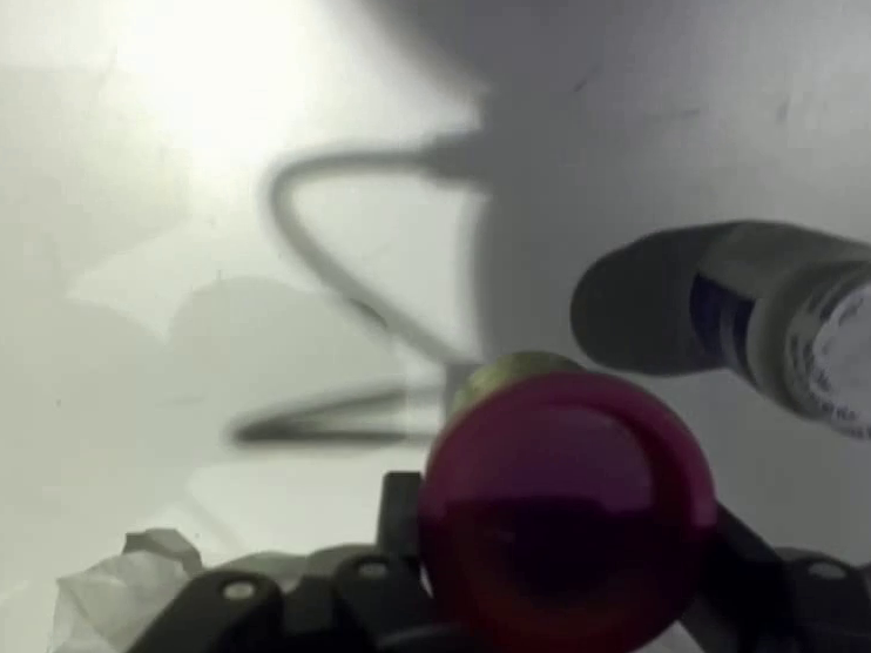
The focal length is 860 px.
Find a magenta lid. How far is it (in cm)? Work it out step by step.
Location: (565, 505)
Opposite edges: (424, 482), (704, 552)
Apparent size = sqrt((704 - 424)**2 + (552 - 482)**2) = 289 px
Physical size ~ 4.8 cm
Depth = focal length * physical size / apparent size = 860 * 4.8 / 289 = 14.3 cm
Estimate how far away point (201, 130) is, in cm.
26.9
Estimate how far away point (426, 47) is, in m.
0.260
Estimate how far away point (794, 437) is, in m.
0.296
